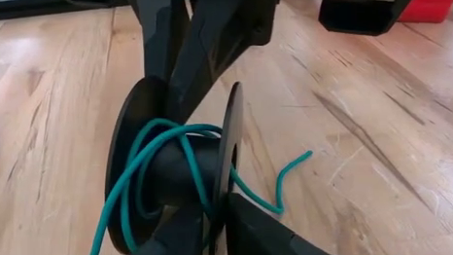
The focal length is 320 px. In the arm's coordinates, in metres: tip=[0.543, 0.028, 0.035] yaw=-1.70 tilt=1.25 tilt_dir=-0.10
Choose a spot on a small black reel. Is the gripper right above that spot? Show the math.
Small black reel: at (169, 189)
Spot straight below the gripper: (217, 208)
Gap right in the picture ≈ -0.015 m
Gap up in the picture ≈ 0.002 m
Picture right, in the arm's axes = (cos(yaw), sin(yaw)) = (cos(-1.70), sin(-1.70)) = (-0.129, -0.992)
Picture up, in the arm's axes = (-sin(yaw), cos(yaw)) = (0.992, -0.129)
Move = gap right * picture right + gap up * picture up = -0.015 * (-0.129, -0.992) + 0.002 * (0.992, -0.129) = (0.004, 0.015) m
New position = tip + move = (0.543, 0.028) + (0.004, 0.015) = (0.547, 0.043) m
Length of the move = sqrt(0.004^2 + 0.015^2) = 0.016 m
Lined up (within 0.02 m)? 0.016 < 0.02, so yes
